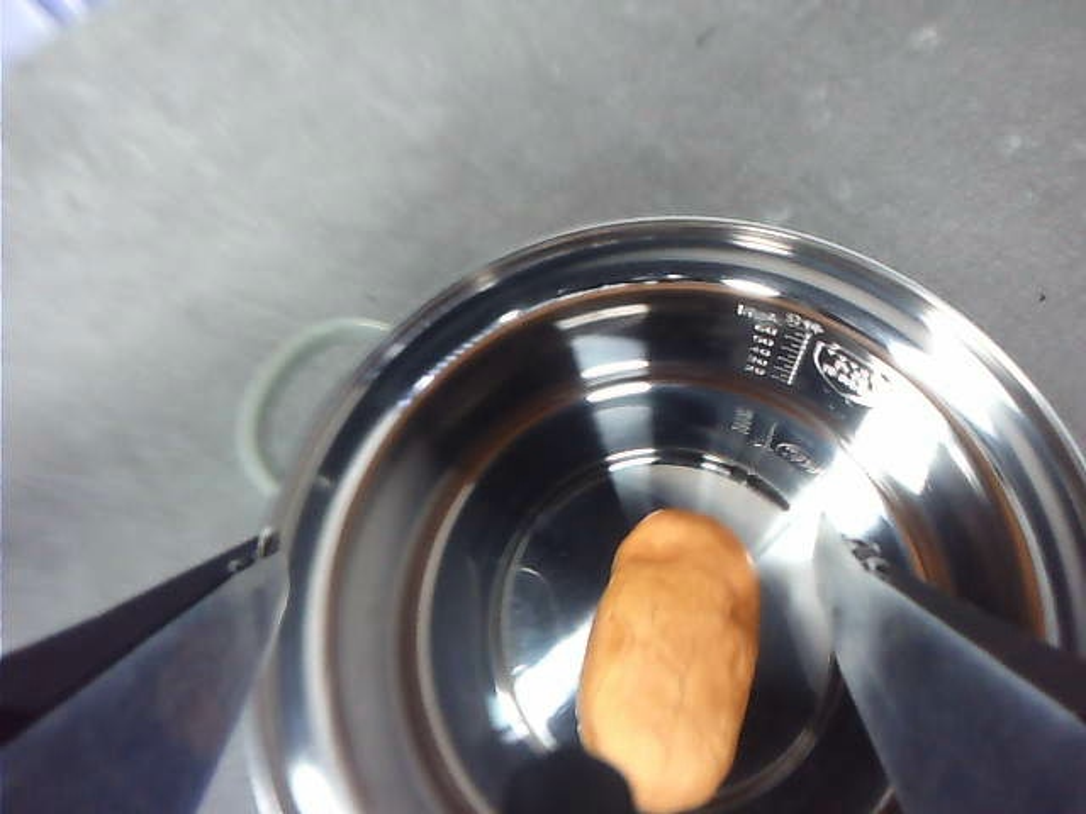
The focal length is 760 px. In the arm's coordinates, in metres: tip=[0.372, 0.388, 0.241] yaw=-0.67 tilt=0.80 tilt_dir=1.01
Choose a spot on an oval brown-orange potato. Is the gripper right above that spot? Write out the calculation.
Oval brown-orange potato: pixel (672, 643)
Going straight down, the gripper lands at: (595, 642)
Gap right in the image ≈ 0.024 m
Gap up in the image ≈ -0.001 m
Image right, in the arm's axes = (cos(yaw), sin(yaw)) = (cos(-0.67), sin(-0.67)) = (0.784, -0.621)
Image up, in the arm's axes = (-sin(yaw), cos(yaw)) = (0.621, 0.784)
Move = gap right × image right + gap up × image up = 0.024 × (0.784, -0.621) + (-0.001) × (0.621, 0.784) = (0.018, -0.016) m
New position = tip + move = (0.372, 0.388) + (0.018, -0.016) = (0.390, 0.372) m
Distance to move = √(0.018² + (-0.016)²) = 0.024 m
Lined up (within 0.02 m)? 0.024 ≥ 0.02, so no
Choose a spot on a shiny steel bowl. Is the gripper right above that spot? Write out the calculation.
Shiny steel bowl: pixel (749, 373)
Going straight down, the gripper lands at: (595, 642)
Gap right in the image ≈ 0.058 m
Gap up in the image ≈ 0.096 m
Image right, in the arm's axes = (cos(yaw), sin(yaw)) = (cos(-0.67), sin(-0.67)) = (0.784, -0.621)
Image up, in the arm's axes = (-sin(yaw), cos(yaw)) = (0.621, 0.784)
Move = gap right × image right + gap up × image up = 0.058 × (0.784, -0.621) + 0.096 × (0.621, 0.784) = (0.105, 0.039) m
New position = tip + move = (0.372, 0.388) + (0.105, 0.039) = (0.477, 0.427) m
Distance to move = √(0.105² + 0.039²) = 0.112 m
Lined up (within 0.02 m)? 0.112 ≥ 0.02, so no
